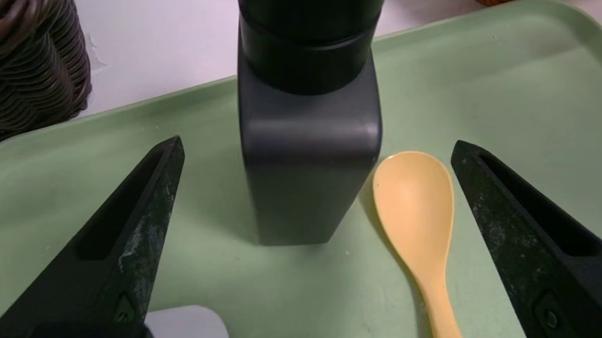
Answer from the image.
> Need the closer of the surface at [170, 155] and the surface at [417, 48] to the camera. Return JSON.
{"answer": "surface at [170, 155]"}
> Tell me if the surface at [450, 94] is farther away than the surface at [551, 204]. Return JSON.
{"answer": true}
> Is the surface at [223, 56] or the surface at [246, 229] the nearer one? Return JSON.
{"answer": "surface at [246, 229]"}
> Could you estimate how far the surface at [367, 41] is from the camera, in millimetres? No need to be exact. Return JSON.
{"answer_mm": 82}
